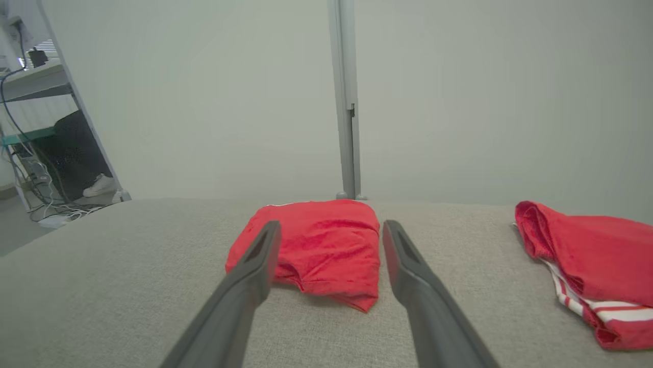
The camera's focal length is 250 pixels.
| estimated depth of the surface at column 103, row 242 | 402 mm |
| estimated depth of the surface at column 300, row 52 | 662 mm |
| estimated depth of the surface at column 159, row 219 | 462 mm |
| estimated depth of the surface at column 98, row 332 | 238 mm |
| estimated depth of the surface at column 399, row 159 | 707 mm |
